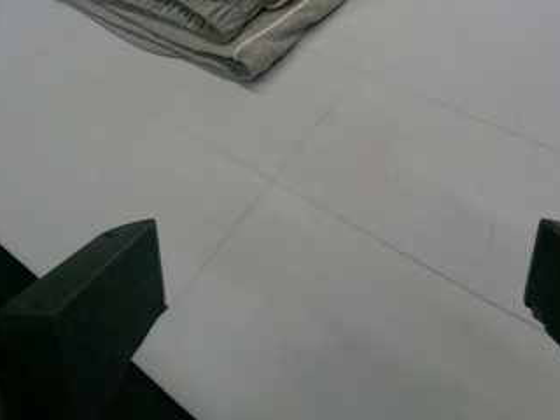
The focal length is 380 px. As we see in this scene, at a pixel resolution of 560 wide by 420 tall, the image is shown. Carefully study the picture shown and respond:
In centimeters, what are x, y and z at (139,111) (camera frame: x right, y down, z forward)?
(-8.8, -6.2, 24.6)

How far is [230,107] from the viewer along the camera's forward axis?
23.6 centimetres

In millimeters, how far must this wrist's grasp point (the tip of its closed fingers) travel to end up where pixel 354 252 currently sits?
74

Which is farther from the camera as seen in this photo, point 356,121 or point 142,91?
point 142,91

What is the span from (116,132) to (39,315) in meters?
0.20

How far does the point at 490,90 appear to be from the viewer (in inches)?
8.41

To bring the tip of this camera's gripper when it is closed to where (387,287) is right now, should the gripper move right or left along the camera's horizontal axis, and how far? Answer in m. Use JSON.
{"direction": "right", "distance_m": 0.033}

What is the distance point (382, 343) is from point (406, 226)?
57mm

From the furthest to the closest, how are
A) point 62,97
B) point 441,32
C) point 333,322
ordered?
point 62,97
point 441,32
point 333,322

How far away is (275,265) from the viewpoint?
18.5cm

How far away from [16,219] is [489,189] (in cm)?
25.5

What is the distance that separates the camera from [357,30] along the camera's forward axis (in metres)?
0.25

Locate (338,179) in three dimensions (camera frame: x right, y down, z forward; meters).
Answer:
(0.032, -0.016, 0.201)

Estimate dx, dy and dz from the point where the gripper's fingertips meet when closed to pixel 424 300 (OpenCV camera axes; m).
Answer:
(0.048, 0.034, 0.055)

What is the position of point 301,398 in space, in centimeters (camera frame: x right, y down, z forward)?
(0.9, 7.8, 15.7)

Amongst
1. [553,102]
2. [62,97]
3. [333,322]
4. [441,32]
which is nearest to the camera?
[333,322]

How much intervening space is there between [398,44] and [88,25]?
22.8 cm

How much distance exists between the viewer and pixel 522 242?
171 millimetres

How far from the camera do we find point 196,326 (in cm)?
17.7

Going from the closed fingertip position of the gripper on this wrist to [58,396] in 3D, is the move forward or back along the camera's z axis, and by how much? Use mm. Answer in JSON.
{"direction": "back", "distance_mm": 47}

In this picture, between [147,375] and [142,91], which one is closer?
[147,375]

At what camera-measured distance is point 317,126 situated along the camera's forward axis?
21.9 cm

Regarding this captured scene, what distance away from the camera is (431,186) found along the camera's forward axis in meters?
0.19

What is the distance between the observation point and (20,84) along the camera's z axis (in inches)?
10.74

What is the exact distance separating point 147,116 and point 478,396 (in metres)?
0.23

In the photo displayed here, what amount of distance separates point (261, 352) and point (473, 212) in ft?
0.40

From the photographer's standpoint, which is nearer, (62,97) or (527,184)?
(527,184)
